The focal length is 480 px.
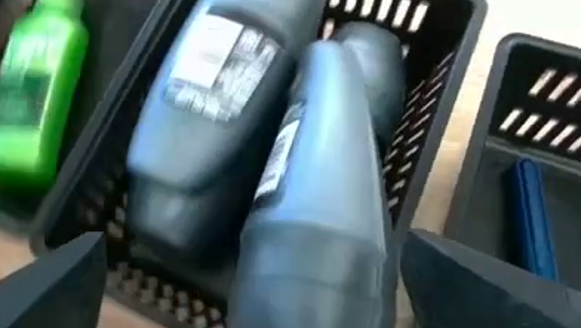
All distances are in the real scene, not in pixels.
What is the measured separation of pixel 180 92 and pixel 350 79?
5.3 cm

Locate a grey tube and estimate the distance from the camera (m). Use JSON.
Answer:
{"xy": [319, 221], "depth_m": 0.123}

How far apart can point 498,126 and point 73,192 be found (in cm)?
17.8

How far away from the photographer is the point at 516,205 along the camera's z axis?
212 mm

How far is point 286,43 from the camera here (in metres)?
0.165

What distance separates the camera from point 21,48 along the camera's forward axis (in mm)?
208

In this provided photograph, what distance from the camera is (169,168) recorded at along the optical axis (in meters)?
0.144

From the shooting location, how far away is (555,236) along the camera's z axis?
21.4 cm

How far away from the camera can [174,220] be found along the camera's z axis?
0.164 metres

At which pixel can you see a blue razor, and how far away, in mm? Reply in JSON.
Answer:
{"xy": [531, 214], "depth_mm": 205}

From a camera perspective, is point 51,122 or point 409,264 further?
point 51,122

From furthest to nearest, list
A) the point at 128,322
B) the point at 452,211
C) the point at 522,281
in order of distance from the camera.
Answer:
1. the point at 128,322
2. the point at 452,211
3. the point at 522,281

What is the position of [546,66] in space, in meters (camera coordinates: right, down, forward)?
(0.092, -0.035, 0.191)

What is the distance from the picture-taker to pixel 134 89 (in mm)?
177

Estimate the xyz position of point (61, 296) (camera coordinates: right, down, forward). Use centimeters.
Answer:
(-3.8, 2.2, 7.6)

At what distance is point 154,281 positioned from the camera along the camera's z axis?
0.193 m

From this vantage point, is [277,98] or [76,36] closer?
[277,98]

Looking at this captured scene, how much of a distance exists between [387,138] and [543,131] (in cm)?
7.1

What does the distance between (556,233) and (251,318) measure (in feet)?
0.495
